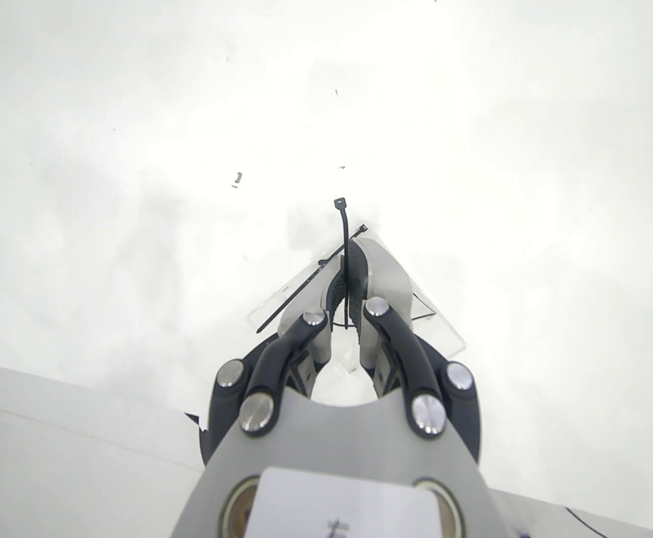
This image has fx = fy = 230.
Q: How long would a straight line from the white table at (152, 153) to the point at (343, 187) be?
(A) 14.6 cm
(B) 25.8 cm
A: A
Q: Estimate, in the real 3D scene, the distance from the point at (195, 146) to the point at (330, 173).
(A) 19.2 cm
(B) 10.2 cm
A: B
Q: How far is the white table at (152, 153) from where the picture was taken?
(A) 29.5 cm
(B) 17.0 cm
(C) 9.8 cm
(D) 5.7 cm
A: B
Q: If I'm looking through this camera, how far away is the point at (343, 187)?
(A) 16.2 cm
(B) 8.1 cm
A: A
Q: How much distance separates the camera from the point at (345, 27)?
(A) 14.5 cm
(B) 9.6 cm
A: A
